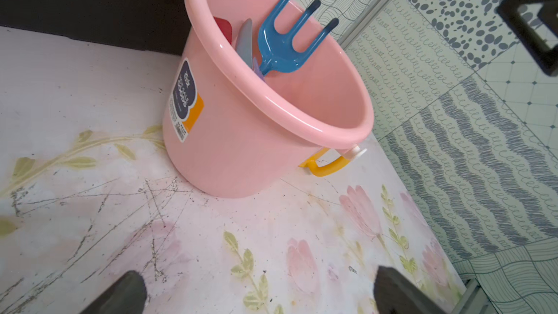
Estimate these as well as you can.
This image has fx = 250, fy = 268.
Need to align with the pink bucket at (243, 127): what's my horizontal and vertical correction? -> 1.3 cm to the left; 0.7 cm up.
Along the line the hand is pointing, how far ahead of the fingertips does the pink bucket lie? -> 12.6 cm.
